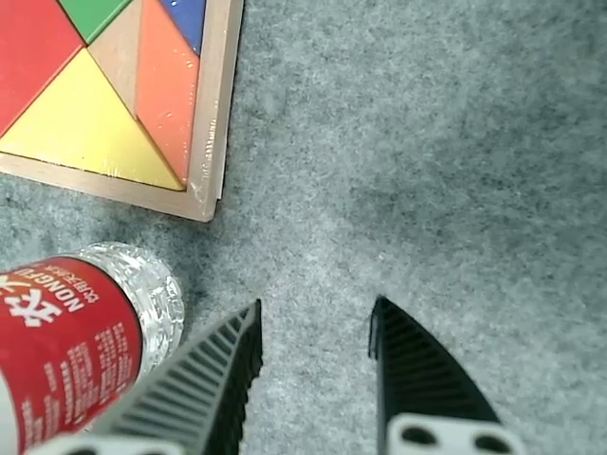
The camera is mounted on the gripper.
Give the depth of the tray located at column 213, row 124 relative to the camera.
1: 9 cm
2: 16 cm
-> 2
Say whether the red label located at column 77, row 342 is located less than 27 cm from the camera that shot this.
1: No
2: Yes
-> 2
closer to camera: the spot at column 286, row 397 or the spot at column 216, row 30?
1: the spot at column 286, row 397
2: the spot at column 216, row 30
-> 2
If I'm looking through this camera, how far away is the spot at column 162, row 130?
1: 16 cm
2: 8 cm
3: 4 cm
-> 1
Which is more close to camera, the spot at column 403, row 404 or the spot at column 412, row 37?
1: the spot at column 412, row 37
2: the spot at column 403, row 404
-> 2
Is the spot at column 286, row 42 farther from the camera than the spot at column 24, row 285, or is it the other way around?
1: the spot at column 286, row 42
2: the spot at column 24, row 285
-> 1
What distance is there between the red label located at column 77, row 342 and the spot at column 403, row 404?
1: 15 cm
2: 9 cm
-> 2
